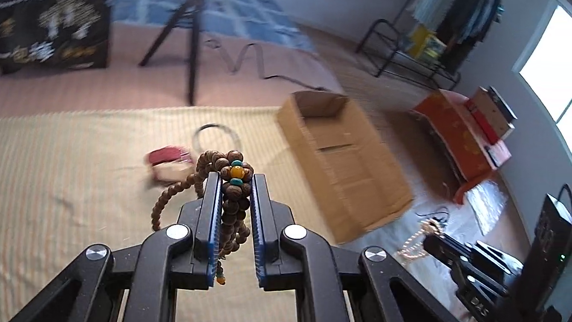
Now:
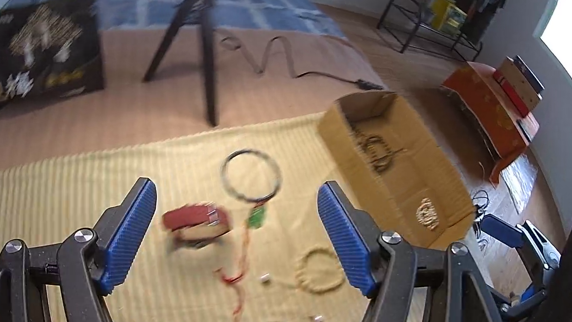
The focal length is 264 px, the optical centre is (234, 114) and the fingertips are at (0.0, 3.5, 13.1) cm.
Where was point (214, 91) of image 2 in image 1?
[195, 80]
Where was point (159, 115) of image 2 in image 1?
[150, 92]
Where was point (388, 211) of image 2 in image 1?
[332, 191]
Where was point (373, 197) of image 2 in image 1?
[318, 178]
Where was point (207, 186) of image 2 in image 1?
[182, 145]
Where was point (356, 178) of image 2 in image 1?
[304, 160]
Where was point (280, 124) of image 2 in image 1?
[245, 110]
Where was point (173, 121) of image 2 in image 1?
[161, 97]
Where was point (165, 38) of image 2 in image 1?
[161, 34]
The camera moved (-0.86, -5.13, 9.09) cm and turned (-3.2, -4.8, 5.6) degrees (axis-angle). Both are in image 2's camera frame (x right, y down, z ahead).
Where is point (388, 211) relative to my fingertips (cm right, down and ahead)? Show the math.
Match in image 1: (332, 191)
Lens distortion: too large to triangulate
Depth by eye ≈ 24.2 cm
Right of the camera ≈ 17.3 cm
Down from the camera ≈ 10.7 cm
From the fingertips = (right, down, depth) − fingertips = (17.3, 10.7, 24.2) − (0.0, 3.5, 13.1) = (17.3, 7.2, 11.1) cm
Between the fingers? no
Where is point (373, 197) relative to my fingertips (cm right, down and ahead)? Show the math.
Match in image 1: (318, 178)
Lens distortion: too large to triangulate
Depth by eye ≈ 26.9 cm
Right of the camera ≈ 16.5 cm
Down from the camera ≈ 9.8 cm
From the fingertips = (right, down, depth) − fingertips = (16.5, 9.8, 26.9) − (0.0, 3.5, 13.1) = (16.5, 6.3, 13.8) cm
Between the fingers? no
